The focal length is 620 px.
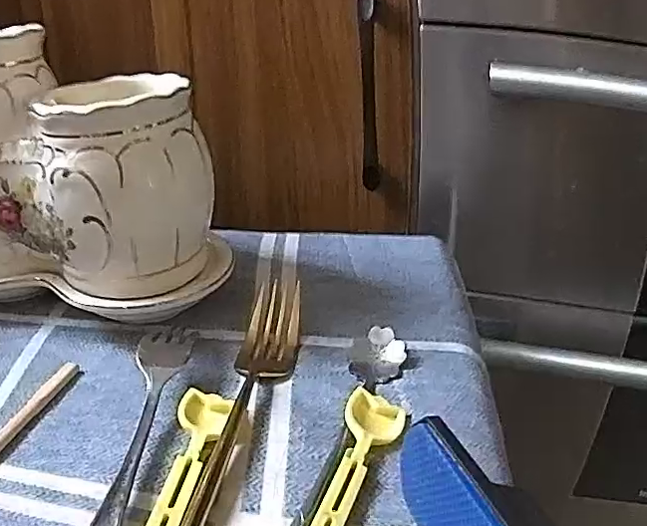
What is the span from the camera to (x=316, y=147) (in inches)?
19.09

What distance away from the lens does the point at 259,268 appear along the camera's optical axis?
0.354 m

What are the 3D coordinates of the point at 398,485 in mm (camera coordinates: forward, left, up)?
(210, -30, -78)

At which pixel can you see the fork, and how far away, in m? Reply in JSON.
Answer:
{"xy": [262, 345], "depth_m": 0.287}

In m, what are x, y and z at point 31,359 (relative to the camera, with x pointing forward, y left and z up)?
(0.272, 0.140, -0.048)

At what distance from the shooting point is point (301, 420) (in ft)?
0.792

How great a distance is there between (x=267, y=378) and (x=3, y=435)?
0.115 meters

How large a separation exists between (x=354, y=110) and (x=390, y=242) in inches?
4.87

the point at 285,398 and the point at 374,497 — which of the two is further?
the point at 285,398

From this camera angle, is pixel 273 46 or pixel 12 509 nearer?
pixel 12 509

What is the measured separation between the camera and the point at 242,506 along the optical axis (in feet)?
0.653

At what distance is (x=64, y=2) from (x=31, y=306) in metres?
0.314

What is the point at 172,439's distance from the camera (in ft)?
0.751

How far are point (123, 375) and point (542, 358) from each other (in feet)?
1.084

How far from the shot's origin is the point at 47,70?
0.295 metres

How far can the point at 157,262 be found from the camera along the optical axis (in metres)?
0.282

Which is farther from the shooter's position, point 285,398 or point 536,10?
point 536,10

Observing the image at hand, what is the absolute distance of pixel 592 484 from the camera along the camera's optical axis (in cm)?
54.6
